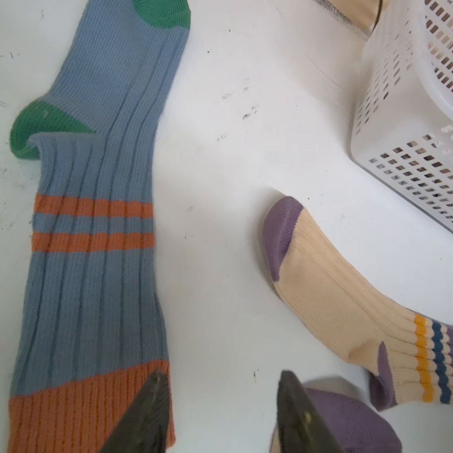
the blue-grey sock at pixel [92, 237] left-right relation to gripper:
Left
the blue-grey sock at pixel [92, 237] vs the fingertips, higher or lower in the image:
Higher
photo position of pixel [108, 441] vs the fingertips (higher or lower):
Lower
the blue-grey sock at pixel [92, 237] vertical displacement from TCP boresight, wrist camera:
Up 0.3 inches
